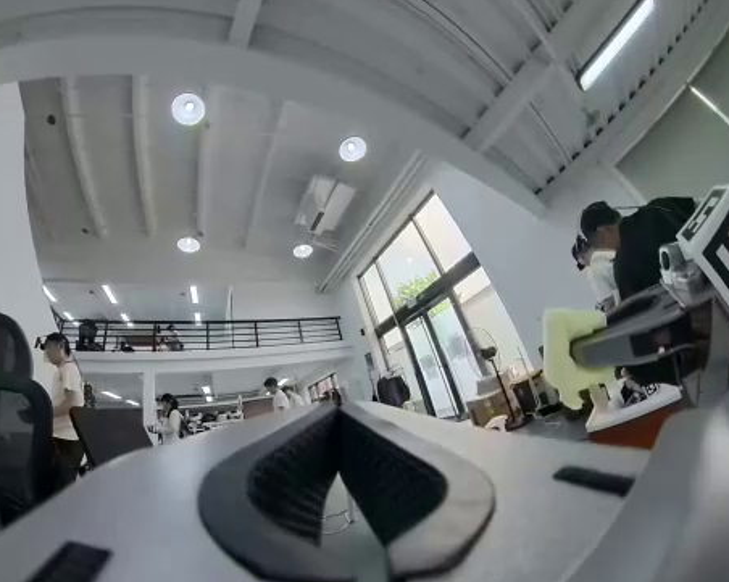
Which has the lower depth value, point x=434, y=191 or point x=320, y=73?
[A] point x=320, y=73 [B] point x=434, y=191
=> [A] point x=320, y=73
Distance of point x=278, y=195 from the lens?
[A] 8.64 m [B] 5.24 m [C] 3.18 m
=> [B] 5.24 m
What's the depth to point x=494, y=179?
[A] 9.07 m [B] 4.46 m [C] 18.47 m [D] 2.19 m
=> [D] 2.19 m
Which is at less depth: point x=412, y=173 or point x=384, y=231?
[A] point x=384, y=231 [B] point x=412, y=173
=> [B] point x=412, y=173
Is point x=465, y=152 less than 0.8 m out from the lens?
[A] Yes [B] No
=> [B] No
